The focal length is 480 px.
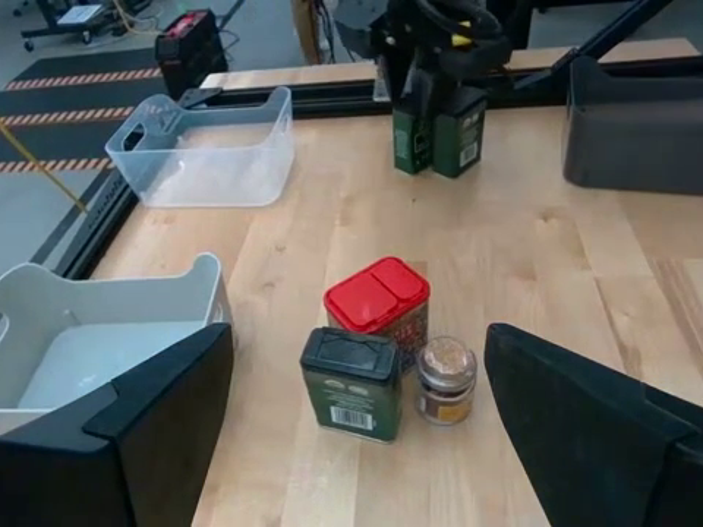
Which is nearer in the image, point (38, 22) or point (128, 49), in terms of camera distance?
point (128, 49)

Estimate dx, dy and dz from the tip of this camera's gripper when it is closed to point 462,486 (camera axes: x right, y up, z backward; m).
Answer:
(0.068, -0.122, -0.196)

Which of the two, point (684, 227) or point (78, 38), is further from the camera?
point (78, 38)

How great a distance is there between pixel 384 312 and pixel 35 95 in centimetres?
362.3

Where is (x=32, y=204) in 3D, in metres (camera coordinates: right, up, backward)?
(-1.498, 0.280, -2.107)

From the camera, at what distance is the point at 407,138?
1.704 feet

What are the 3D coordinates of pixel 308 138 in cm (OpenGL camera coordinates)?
(-5.9, 16.7, -63.3)

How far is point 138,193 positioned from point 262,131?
19.6 cm

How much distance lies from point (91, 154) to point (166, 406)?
2.721m

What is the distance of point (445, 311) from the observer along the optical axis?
0.408 meters

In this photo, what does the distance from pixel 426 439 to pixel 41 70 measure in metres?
4.090

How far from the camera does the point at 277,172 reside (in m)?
0.529

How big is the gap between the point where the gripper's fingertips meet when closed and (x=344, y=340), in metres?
0.189

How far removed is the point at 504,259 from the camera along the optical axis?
44.5cm

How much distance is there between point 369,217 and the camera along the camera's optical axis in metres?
0.505

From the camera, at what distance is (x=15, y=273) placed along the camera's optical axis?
1.211 ft

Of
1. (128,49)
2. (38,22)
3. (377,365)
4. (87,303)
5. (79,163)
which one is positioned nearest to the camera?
(377,365)

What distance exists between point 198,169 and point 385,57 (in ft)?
0.737

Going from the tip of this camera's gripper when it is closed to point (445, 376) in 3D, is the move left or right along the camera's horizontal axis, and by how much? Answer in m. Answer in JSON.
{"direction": "right", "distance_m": 0.057}

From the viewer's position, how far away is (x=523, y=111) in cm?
62.6

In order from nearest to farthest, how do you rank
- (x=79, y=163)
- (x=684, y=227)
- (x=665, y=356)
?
(x=665, y=356) → (x=684, y=227) → (x=79, y=163)

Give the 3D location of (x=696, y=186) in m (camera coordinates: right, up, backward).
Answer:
(0.327, 0.073, -0.475)

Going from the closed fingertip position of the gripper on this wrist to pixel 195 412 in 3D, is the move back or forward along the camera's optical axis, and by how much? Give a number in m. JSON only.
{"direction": "back", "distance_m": 0.031}

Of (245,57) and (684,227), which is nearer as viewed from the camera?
(684,227)

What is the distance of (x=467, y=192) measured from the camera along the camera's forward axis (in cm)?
52.0

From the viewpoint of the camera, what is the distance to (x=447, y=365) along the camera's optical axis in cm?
30.4

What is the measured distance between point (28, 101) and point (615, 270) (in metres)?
3.598
